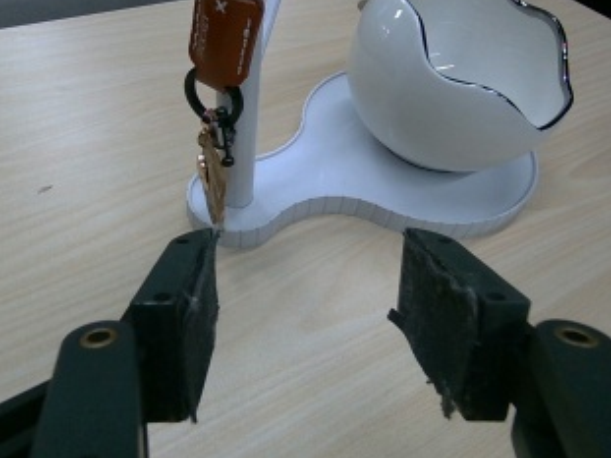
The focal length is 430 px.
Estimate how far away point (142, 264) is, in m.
0.229
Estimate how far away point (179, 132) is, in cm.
29.9
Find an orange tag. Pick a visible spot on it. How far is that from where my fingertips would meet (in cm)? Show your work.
Where the fingertips would meet: pixel (311, 258), depth ≈ 11.4 cm
Orange tag: pixel (209, 54), depth ≈ 15.3 cm
Forward = object depth − fingertip depth = 15.3 − 11.4 = 3.9 cm
Right of the fingertips ≈ -3.3 cm
Down from the fingertips ≈ -7.1 cm
Total distance = √(forward² + right² + down²) = √(3.9² + (-3.3)² + (-7.1)²) = 8.7 cm
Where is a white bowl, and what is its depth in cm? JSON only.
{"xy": [482, 57], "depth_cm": 29.6}
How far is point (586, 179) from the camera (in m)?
0.314
